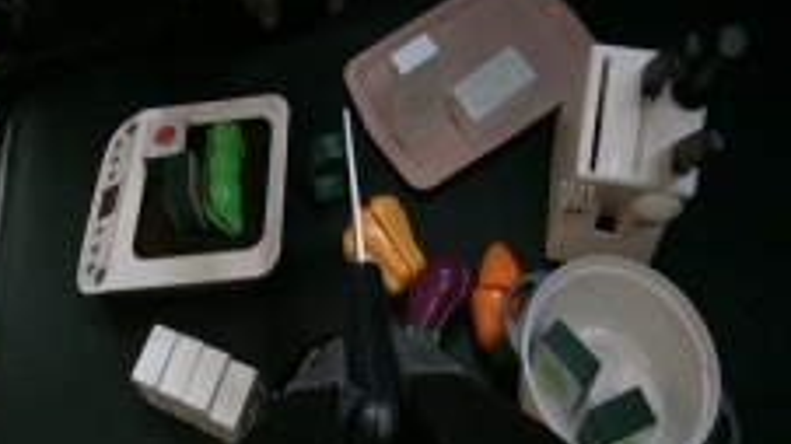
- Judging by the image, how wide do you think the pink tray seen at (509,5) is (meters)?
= 0.147
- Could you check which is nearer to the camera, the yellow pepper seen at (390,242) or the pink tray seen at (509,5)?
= yellow pepper
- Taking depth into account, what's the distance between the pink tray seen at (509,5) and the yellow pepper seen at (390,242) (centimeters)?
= 28.2
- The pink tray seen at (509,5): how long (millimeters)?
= 223
